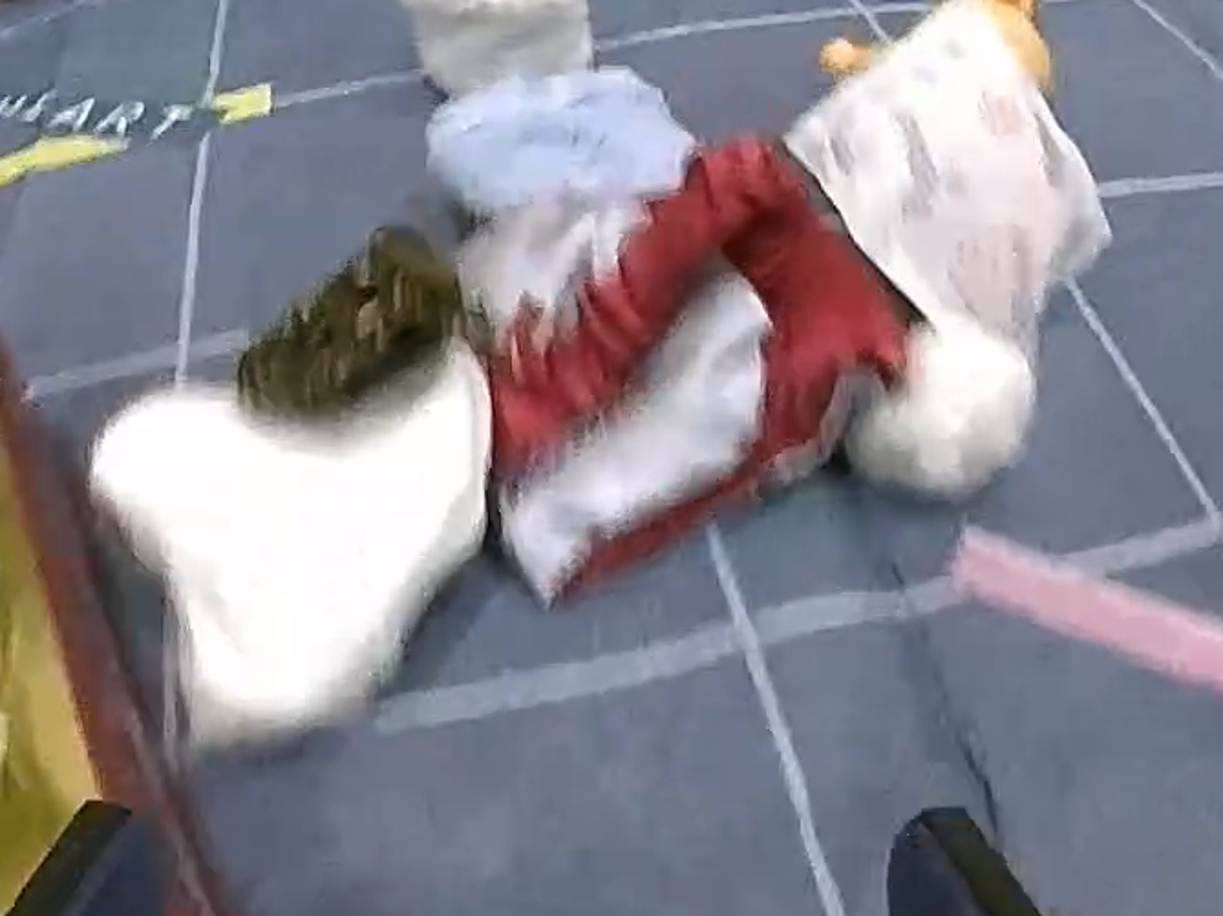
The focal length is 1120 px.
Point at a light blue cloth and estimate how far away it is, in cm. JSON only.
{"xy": [536, 134], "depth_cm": 29.8}
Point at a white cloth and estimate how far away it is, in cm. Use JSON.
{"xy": [302, 547], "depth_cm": 21.8}
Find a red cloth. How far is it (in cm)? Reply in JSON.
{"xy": [748, 216], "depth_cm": 21.8}
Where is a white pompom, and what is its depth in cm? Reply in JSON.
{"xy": [942, 432], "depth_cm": 22.7}
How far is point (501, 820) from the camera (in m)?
0.21
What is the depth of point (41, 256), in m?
0.35
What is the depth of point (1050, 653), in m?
0.22
